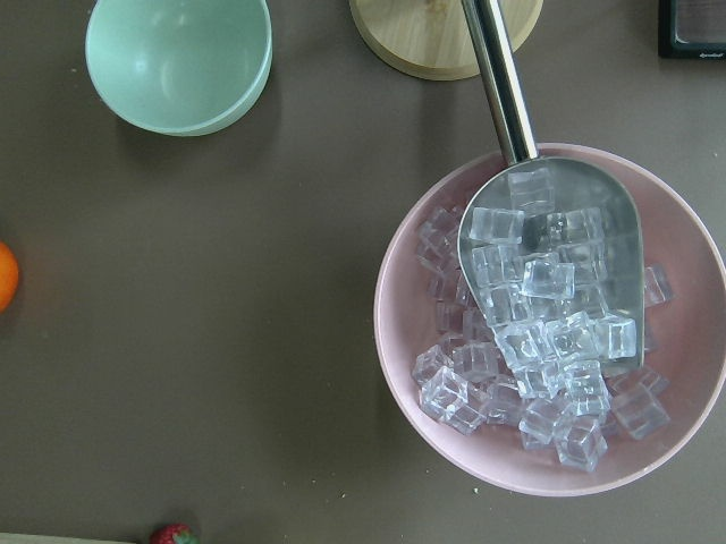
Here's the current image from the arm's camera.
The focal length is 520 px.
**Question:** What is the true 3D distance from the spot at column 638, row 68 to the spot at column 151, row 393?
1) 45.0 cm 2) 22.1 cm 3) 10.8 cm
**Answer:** 1) 45.0 cm

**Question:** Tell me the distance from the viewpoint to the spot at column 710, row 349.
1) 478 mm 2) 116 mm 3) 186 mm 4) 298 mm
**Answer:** 4) 298 mm

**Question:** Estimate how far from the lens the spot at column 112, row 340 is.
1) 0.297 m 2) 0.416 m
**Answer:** 2) 0.416 m

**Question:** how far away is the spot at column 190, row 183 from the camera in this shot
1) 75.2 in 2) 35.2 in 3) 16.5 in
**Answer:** 3) 16.5 in

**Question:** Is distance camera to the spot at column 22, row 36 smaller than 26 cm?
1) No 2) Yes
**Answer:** 1) No

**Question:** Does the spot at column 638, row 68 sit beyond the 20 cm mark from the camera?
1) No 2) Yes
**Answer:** 2) Yes

